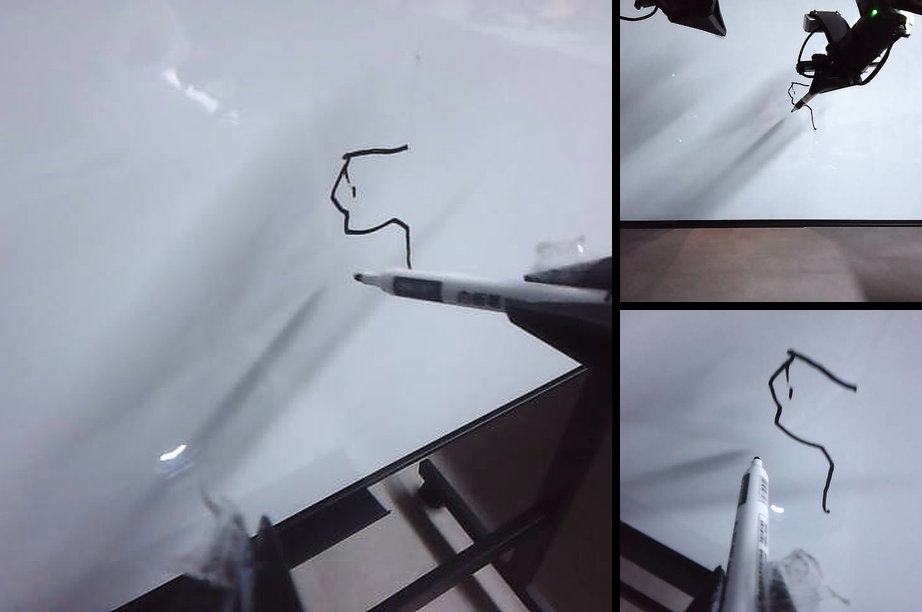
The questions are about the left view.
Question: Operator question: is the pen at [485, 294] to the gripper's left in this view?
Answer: no

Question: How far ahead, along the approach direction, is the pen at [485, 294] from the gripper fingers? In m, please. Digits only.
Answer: 0.170

